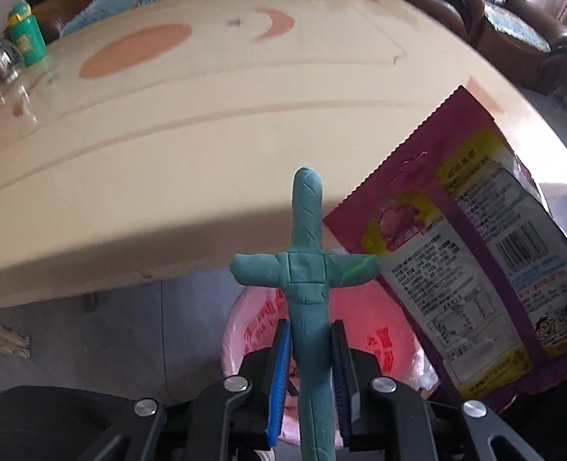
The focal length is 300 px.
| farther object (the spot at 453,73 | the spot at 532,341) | The spot at 453,73. |
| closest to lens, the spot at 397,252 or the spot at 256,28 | The spot at 397,252. |
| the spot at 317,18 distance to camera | 0.424 metres. |
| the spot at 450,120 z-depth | 0.120 metres. |
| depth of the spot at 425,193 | 0.135 metres. |
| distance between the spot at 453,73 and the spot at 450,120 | 0.335 metres. |
